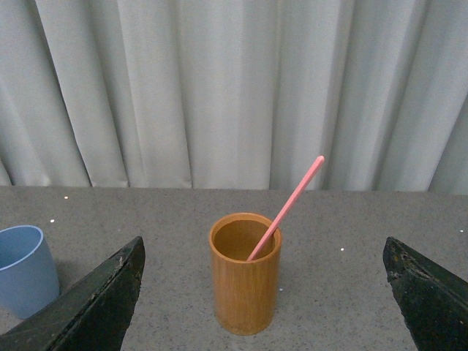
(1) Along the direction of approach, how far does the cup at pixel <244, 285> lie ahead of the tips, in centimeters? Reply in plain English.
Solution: Only counting the approach direction, the cup at pixel <244, 285> is forward of the fingertip plane by 13.4 centimeters.
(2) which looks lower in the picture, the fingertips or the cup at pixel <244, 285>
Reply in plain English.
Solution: In the picture, the cup at pixel <244, 285> appears lower than the fingertips.
